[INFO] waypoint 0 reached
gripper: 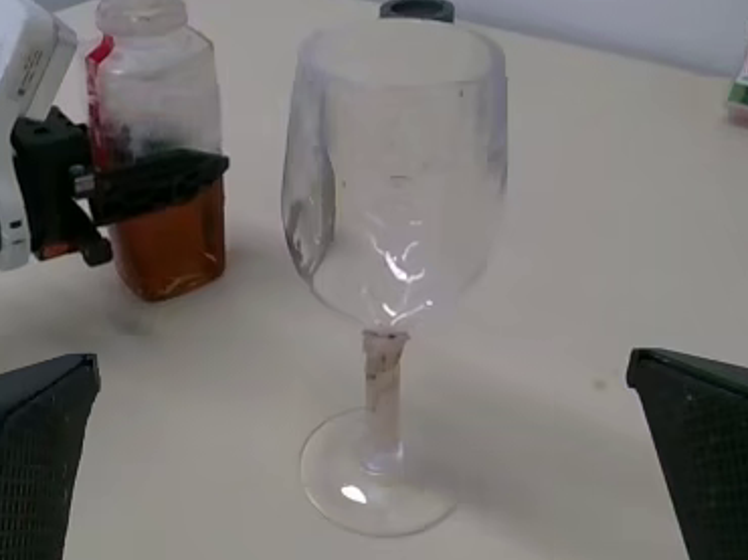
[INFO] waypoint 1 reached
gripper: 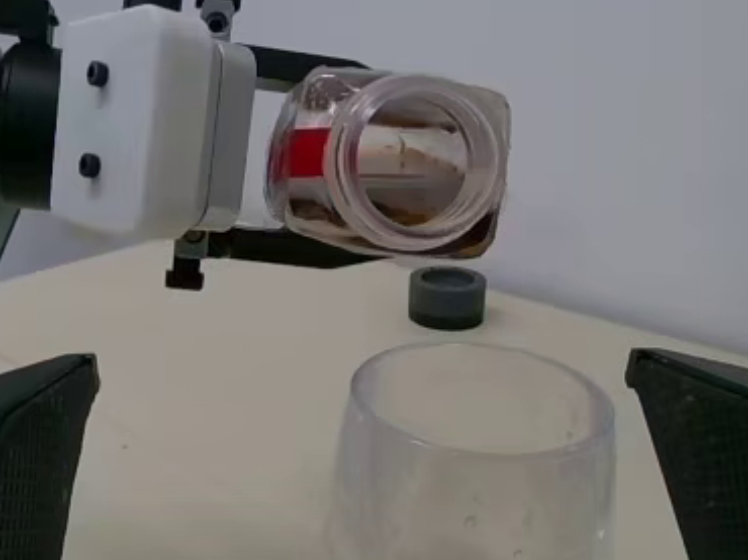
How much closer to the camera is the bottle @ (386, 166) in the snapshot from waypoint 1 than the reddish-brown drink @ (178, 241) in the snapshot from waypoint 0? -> 9.0 in
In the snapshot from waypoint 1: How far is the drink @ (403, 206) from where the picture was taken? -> about 7.0 in
